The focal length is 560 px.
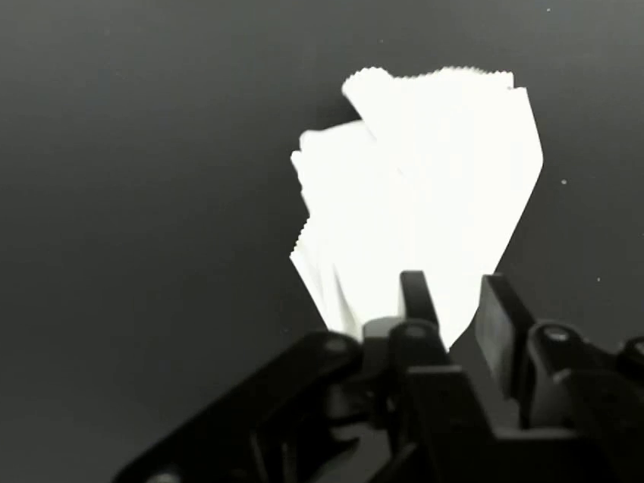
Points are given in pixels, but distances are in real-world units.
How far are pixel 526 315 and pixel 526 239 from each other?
0.165 m

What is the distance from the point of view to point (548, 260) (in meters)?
0.292

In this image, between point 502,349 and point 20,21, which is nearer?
point 502,349

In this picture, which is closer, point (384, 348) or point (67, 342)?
point (384, 348)

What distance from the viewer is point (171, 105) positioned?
0.282 metres

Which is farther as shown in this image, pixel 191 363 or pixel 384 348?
pixel 191 363

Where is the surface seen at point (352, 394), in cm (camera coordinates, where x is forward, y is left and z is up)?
(11.8, -0.7, -3.3)

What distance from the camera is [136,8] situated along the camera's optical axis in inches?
10.71

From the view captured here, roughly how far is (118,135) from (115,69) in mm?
32

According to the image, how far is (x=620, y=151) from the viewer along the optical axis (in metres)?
0.276

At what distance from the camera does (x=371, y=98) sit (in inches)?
10.40

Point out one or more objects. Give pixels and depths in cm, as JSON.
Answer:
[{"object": "cloth", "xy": [425, 170], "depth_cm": 24.1}]

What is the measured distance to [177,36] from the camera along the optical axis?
0.274 m

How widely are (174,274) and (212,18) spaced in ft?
0.433

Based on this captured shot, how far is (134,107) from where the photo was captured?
284 mm

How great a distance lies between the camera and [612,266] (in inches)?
11.46

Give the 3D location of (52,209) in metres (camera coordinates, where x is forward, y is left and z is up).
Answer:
(0.299, 0.140, 0.017)

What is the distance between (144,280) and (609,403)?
258 millimetres
